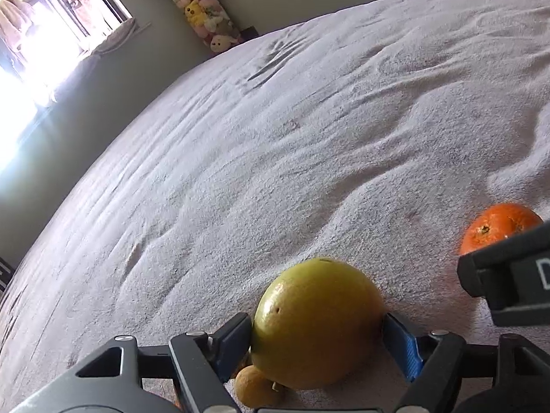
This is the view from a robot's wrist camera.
Q: Is the large yellow-green fruit @ <316, 320> narrow enough for fingers limited to a 3 cm opening? Answer in JSON.
A: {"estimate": false}
Q: The small brown fruit @ <251, 391> stays where it is. Does the large yellow-green fruit @ <316, 320> need to move up or down in the image to get there? Answer in JSON.
A: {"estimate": "down"}
